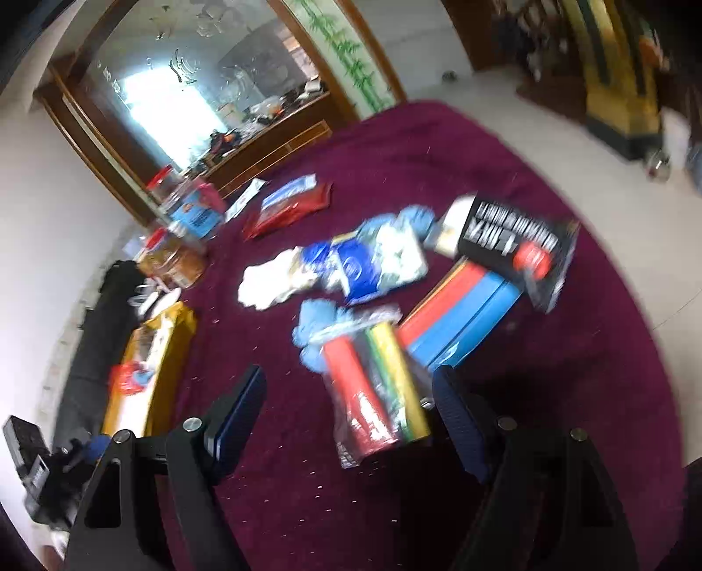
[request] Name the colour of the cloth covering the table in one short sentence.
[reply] The tablecloth is a dark maroon purple.
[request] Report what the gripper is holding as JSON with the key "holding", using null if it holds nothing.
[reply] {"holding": null}
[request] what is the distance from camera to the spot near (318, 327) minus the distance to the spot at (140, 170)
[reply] -965 mm
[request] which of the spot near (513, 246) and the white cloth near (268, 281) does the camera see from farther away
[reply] The white cloth
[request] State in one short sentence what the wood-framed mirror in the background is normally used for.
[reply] It is normally used for looking at one's reflection.
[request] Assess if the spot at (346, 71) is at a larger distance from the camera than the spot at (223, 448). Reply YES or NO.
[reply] YES
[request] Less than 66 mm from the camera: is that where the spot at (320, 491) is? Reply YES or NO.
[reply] NO
